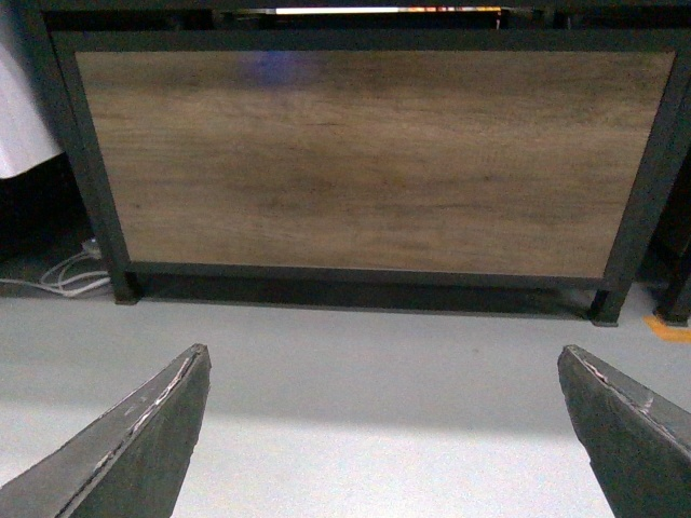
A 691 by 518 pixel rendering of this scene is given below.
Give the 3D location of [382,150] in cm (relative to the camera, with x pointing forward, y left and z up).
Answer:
(75.3, -6.5, 19.9)

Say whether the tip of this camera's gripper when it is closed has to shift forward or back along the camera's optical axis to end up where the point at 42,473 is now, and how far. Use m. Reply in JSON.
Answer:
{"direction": "back", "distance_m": 0.038}

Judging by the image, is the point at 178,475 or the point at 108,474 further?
the point at 178,475

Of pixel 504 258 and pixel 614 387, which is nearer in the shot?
pixel 614 387

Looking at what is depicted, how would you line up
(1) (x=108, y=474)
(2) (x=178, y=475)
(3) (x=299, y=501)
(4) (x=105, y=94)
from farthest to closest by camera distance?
1. (4) (x=105, y=94)
2. (3) (x=299, y=501)
3. (2) (x=178, y=475)
4. (1) (x=108, y=474)

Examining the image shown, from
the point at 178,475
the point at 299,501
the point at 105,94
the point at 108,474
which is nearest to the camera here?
the point at 108,474

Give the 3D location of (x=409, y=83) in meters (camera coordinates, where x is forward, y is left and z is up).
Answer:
(0.695, -0.104, 0.293)

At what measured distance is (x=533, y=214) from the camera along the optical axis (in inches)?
31.22

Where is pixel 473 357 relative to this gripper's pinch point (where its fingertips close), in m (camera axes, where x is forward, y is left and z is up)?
(0.730, -0.240, -0.159)

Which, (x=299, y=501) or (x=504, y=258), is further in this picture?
(x=504, y=258)

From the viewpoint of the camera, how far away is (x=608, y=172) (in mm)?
744

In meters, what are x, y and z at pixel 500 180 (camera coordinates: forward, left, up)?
(0.765, -0.276, 0.149)

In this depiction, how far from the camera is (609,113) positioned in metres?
0.70

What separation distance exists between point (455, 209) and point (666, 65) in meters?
0.38

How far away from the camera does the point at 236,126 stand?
75.0cm

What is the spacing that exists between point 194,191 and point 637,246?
85.2 centimetres

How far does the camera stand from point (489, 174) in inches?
29.93

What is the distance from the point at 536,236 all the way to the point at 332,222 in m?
0.39

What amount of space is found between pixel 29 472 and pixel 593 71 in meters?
0.82

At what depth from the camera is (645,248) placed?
81.2cm

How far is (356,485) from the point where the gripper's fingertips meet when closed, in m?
0.60

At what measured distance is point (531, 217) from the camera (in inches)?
31.37

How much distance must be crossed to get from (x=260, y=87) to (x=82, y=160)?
0.38 meters

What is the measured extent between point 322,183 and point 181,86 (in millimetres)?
288

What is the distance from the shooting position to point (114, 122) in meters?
0.77

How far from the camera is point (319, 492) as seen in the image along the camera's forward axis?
0.61 metres

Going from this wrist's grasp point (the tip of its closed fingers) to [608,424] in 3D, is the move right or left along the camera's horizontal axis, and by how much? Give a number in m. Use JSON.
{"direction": "right", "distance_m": 0.043}
